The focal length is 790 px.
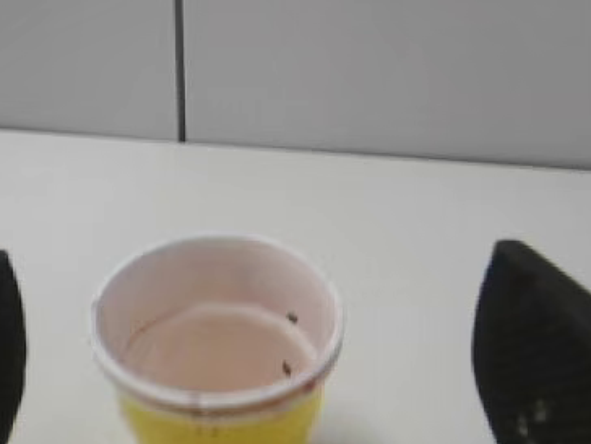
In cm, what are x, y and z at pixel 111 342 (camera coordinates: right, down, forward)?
(-5.2, 3.4, 22.7)

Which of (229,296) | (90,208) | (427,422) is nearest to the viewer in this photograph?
(229,296)

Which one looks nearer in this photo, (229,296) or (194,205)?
(229,296)

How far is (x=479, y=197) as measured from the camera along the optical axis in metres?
0.422

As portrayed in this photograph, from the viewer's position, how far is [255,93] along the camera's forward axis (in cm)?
43.9

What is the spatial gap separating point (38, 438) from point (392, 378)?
0.133 metres

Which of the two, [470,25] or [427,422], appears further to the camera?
[470,25]

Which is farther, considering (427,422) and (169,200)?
(169,200)

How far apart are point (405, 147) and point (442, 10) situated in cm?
8.3

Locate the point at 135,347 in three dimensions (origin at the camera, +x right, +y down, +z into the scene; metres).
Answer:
(-0.049, 0.038, 0.246)

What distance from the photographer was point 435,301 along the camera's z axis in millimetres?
356

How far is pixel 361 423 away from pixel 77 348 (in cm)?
11.6

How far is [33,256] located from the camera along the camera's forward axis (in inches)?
14.46

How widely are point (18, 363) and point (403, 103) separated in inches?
13.48

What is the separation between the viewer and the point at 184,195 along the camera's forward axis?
41.0 centimetres

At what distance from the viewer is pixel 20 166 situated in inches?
16.75

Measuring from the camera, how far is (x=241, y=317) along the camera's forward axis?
26.6cm

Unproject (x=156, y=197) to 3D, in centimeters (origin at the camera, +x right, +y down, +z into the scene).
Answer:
(-7.1, -1.2, 40.8)

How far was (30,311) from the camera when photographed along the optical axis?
339mm

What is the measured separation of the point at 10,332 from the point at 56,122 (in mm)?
370

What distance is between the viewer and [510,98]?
42.8cm

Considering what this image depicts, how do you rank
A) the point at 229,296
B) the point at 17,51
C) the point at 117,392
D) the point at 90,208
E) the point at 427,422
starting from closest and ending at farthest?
the point at 117,392 < the point at 229,296 < the point at 427,422 < the point at 90,208 < the point at 17,51

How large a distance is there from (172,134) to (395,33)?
0.140 meters
